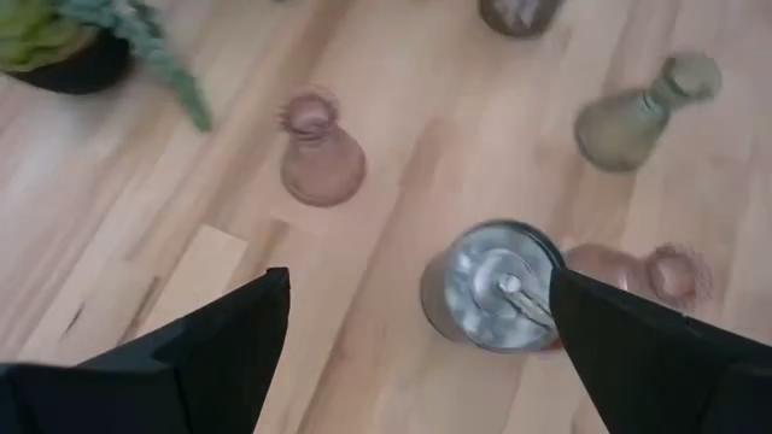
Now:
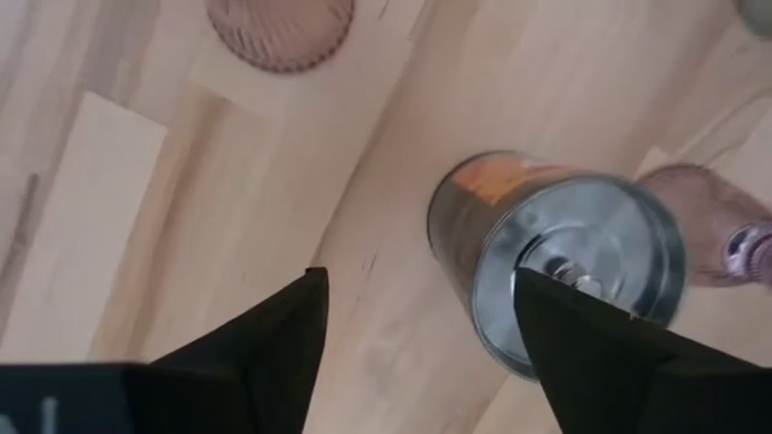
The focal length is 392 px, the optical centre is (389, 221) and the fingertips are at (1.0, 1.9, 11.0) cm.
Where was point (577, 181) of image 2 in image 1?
[490, 227]
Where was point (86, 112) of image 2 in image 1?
[200, 236]
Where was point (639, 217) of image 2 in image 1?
[536, 246]
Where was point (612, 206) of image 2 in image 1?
[518, 239]
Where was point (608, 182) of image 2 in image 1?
[510, 226]
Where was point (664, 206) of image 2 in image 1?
[547, 238]
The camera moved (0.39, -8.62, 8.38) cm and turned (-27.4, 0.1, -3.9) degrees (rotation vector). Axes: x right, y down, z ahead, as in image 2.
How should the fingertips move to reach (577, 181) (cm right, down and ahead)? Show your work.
In image 1: (490, 227)
Lens distortion: small
With the camera's turn undone = (490, 227) rotated by (27.4, -0.1, 3.9) degrees = (507, 34)
Disparity in y = 34 − 181 = -147 px
Pixels from centre = 34 − 221 = -187 px
Depth = (focal length × move down − pixels from centre × move ahead) / disparity = (392 × (-8.62) − (-187) × 8.38) / (-147) = (-3379.04 − (-1567.06)) / (-147) = -1811.98 / (-147) = 12.3 cm
Right of the camera = (x − centre x) × depth / focal length = (577 − 389) × 12.3 / 392 = 5.9 cm
Down from the camera = (y − centre y) × depth / focal length = (181 − 221) × 12.3 / 392 = -1.3 cm
From the fingertips = (right, down, depth) − fingertips = (5.9, -1.3, 12.3) − (1.0, 1.9, 11.0) = (4.9, -3.2, 1.3) cm
Between the fingers? no
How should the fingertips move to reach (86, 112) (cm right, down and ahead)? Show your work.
In image 1: (200, 236)
Lens distortion: small
With the camera's turn undone = (200, 236) rotated by (27.4, -0.1, 3.9) degrees = (184, 21)
Disparity in x = 184 − 86 = 98 px
Pixels from centre = 184 − 389 = -205 px
Depth = (focal length × move right − pixels from centre × move ahead) / disparity = (392 × 0.39 − (-205) × 8.38) / 98 = (152.88 − (-1717.9)) / 98 = 1870.78 / 98 = 19.1 cm
Right of the camera ≈ -15.0 cm
Down from the camera ≈ -5.4 cm
From the fingertips = (right, down, depth) − fingertips = (-15.0, -5.4, 19.1) − (1.0, 1.9, 11.0) = (-16.0, -7.3, 8.1) cm
Between the fingers? no
